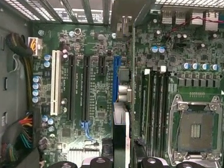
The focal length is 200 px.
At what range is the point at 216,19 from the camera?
0.837ft

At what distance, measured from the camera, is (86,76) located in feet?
0.921

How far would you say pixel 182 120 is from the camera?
0.287 metres

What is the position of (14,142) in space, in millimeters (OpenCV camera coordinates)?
(-105, 63, 221)

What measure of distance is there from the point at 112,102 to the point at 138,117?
4.3 cm

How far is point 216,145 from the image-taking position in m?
0.291

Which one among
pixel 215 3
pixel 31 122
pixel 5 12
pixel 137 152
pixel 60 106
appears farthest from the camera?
pixel 60 106

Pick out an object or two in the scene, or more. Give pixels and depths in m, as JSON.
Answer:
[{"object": "gpu", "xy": [122, 162], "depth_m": 0.133}, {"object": "processor socket", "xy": [194, 133], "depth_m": 0.290}]

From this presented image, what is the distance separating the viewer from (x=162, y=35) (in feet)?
0.926

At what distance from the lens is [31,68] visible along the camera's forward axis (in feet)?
0.909

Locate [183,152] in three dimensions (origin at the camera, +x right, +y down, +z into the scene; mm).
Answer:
(101, 98, 289)

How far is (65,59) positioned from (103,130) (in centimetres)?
11.2

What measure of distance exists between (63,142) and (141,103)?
4.76 inches

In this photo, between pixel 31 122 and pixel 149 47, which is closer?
pixel 31 122

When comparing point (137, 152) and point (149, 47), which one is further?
point (149, 47)

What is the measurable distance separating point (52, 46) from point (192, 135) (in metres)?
0.232

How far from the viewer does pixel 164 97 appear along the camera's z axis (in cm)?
28.4

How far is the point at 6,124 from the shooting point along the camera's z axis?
0.228m
